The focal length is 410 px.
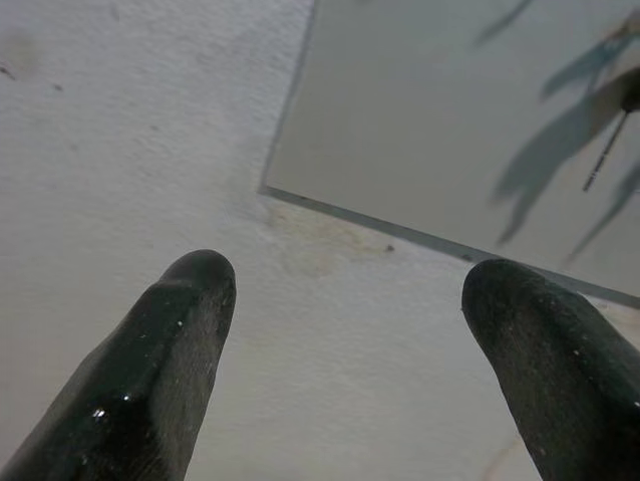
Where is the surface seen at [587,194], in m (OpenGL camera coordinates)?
(0.169, 0.029, -0.255)

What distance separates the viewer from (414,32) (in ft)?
0.700

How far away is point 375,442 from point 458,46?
0.319 m

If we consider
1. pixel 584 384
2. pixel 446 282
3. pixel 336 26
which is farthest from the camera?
pixel 446 282

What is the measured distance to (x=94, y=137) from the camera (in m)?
0.238

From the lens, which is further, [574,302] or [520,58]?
[520,58]

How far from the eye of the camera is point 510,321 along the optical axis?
3.29 inches

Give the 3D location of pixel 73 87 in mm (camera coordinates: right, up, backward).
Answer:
(-136, 84, -226)

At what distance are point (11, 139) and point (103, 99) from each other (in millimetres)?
62

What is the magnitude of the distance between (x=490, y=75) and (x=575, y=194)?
0.097m

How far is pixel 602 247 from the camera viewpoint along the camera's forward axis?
27.3 cm

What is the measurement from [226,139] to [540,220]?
0.671 feet

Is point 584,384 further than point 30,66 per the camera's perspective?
No

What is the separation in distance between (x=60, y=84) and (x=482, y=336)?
247mm

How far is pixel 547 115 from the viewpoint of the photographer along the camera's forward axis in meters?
0.233

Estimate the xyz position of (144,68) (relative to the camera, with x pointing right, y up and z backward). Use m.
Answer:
(-0.095, 0.093, -0.222)

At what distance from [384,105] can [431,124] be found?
0.030 m

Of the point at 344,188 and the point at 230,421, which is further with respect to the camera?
the point at 230,421

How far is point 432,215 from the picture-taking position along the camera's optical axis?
0.858 ft

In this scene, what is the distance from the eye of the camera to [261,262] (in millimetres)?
276

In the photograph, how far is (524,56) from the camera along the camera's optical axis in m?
0.219

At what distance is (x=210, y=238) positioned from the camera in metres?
0.268

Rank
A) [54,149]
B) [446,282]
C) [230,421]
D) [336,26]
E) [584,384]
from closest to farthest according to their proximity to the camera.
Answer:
1. [584,384]
2. [336,26]
3. [54,149]
4. [446,282]
5. [230,421]
